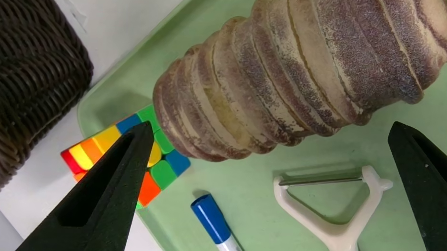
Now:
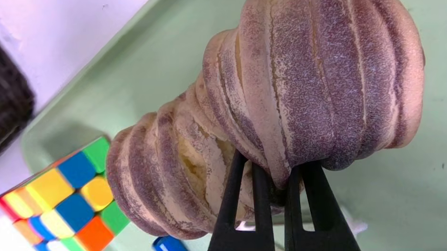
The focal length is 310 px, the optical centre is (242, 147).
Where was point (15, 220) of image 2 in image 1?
[76, 173]
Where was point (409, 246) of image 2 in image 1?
hidden
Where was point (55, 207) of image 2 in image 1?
hidden
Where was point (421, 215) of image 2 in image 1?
hidden
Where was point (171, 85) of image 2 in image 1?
hidden
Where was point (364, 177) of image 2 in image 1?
hidden
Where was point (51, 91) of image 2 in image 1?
[109, 63]
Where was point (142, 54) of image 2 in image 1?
[195, 26]
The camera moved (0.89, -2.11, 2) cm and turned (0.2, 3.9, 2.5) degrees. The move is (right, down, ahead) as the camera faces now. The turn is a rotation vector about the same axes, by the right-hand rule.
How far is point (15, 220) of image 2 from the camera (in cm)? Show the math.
Same point in image 1: (76, 173)
Lens distortion: small
Corrected for the turn = (76, 173) rotated by (-0.2, -3.9, -2.5) degrees = (49, 183)
Disparity in y = 183 - 220 = -37 px
Pixels from centre = 183 - 147 = 36 px
Depth = (focal length * move down - pixels from centre * move ahead) / disparity = (310 * (-2.11) - 36 * 2) / (-37) = (-654.1 - 72) / (-37) = -726.1 / (-37) = 19.6 cm
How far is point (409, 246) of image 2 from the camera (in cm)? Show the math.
Same point in image 1: hidden, so can't triangulate
Estimated depth ~ 15.0 cm
